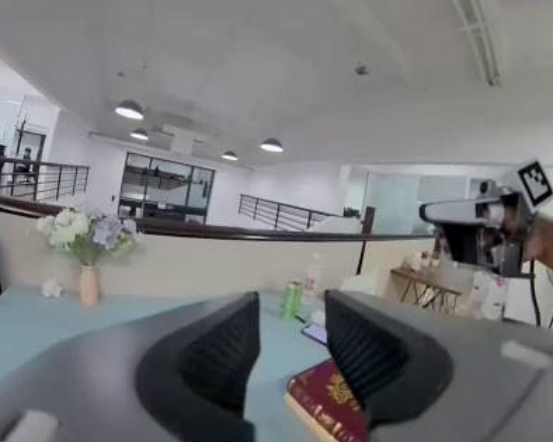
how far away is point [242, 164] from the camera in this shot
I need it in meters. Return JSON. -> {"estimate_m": 6.69}
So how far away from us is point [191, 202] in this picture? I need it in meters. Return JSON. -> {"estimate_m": 6.59}
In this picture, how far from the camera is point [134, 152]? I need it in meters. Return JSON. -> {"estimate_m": 5.88}
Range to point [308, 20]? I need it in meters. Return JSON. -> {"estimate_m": 2.01}
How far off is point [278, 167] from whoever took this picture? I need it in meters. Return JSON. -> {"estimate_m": 6.19}
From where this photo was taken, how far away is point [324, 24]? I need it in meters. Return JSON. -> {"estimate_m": 2.04}
